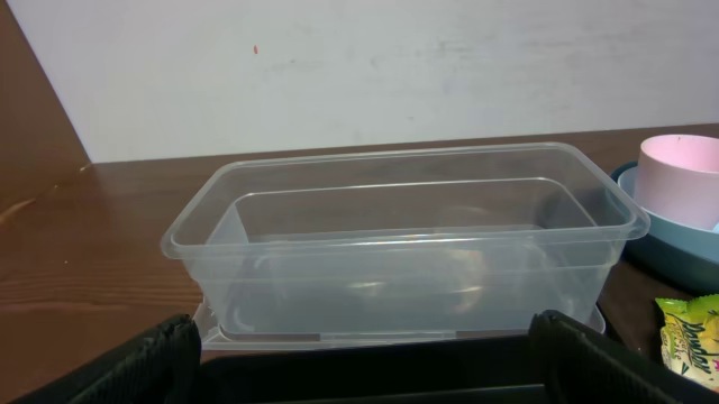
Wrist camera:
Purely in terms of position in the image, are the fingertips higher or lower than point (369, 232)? lower
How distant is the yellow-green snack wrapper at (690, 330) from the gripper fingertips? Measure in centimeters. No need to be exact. 29 cm
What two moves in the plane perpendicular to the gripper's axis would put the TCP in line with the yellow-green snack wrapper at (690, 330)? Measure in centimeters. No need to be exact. right 23 cm, down 12 cm
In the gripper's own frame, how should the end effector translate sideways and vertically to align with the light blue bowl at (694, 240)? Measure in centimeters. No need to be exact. right 26 cm, down 8 cm
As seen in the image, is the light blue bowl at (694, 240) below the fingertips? no
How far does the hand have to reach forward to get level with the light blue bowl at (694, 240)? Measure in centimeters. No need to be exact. 17 cm
